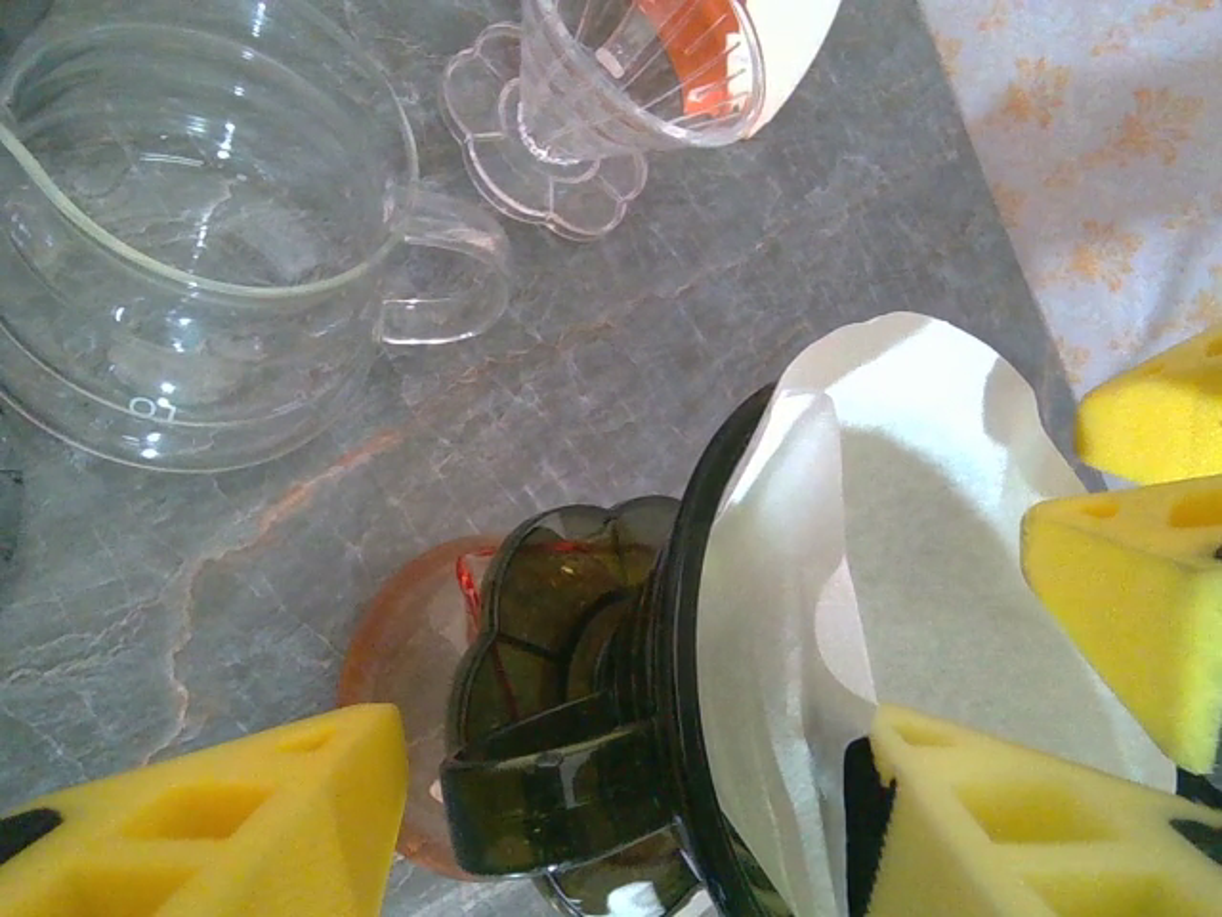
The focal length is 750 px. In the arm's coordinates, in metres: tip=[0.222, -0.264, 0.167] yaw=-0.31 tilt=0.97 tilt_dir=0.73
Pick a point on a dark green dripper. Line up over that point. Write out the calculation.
Dark green dripper: pixel (573, 763)
Where the gripper would land: (611, 738)
Offset right in the image ≈ -0.006 m
Offset up in the image ≈ -0.003 m
Image right, in the arm's axes = (cos(yaw), sin(yaw)) = (cos(-0.31), sin(-0.31)) = (0.952, -0.305)
Image up, in the arm's axes = (-sin(yaw), cos(yaw)) = (0.305, 0.952)
Move = offset right * image right + offset up * image up = -0.006 * (0.952, -0.305) + (-0.003) * (0.305, 0.952) = (-0.007, -0.001) m
Target = tip + move = (0.222, -0.264) + (-0.007, -0.001) = (0.215, -0.265) m
Length of the move = sqrt((-0.007)^2 + (-0.001)^2) = 0.007 m
Already lined up (within 0.02 m)? 0.007 < 0.02, so yes
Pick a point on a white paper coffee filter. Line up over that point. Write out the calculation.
White paper coffee filter: pixel (898, 556)
Where the gripper would land: (611, 738)
Offset right in the image ≈ 0.073 m
Offset up in the image ≈ 0.032 m
Image right, in the arm's axes = (cos(yaw), sin(yaw)) = (cos(-0.31), sin(-0.31)) = (0.952, -0.305)
Image up, in the arm's axes = (-sin(yaw), cos(yaw)) = (0.305, 0.952)
Move = offset right * image right + offset up * image up = 0.073 * (0.952, -0.305) + 0.032 * (0.305, 0.952) = (0.079, 0.008) m
Target = tip + move = (0.222, -0.264) + (0.079, 0.008) = (0.301, -0.256) m
Length of the move = sqrt(0.079^2 + 0.008^2) = 0.079 m
Already lined up (within 0.02 m)? 0.079 >= 0.02, so no
